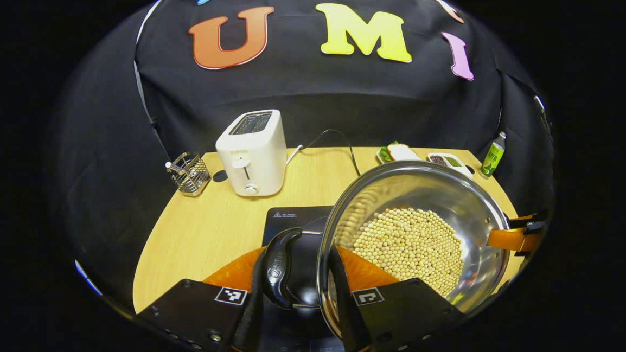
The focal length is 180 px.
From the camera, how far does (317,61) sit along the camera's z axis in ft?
1.361

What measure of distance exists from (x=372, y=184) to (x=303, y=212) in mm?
146

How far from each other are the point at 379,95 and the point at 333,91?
161 millimetres

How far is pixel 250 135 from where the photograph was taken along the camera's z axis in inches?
11.26

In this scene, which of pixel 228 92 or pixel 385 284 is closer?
pixel 385 284

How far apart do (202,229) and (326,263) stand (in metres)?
0.292

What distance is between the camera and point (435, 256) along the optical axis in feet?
0.494

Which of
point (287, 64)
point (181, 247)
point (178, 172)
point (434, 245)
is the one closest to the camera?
point (434, 245)

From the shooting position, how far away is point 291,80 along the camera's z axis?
0.449 metres

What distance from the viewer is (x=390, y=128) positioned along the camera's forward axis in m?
0.580

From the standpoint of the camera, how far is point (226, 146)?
0.267 meters

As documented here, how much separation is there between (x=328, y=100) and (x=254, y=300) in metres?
0.562

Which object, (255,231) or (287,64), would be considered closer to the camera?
(255,231)

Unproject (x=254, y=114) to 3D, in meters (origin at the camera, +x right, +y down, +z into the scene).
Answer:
(-0.145, -0.174, 0.389)

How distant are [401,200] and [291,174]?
285mm

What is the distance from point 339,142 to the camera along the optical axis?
23.50 inches

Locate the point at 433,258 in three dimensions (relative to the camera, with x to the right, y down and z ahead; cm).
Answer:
(14.6, 11.3, 14.8)

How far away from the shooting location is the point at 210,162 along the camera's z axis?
1.533 ft

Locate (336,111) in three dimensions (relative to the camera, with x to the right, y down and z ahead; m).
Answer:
(0.079, -0.239, 0.528)

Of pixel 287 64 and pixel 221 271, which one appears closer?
pixel 221 271

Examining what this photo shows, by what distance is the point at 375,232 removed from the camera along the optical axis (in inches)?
7.19

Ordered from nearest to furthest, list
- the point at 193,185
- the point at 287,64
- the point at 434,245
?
the point at 434,245, the point at 193,185, the point at 287,64

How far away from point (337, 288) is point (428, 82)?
2.408 feet
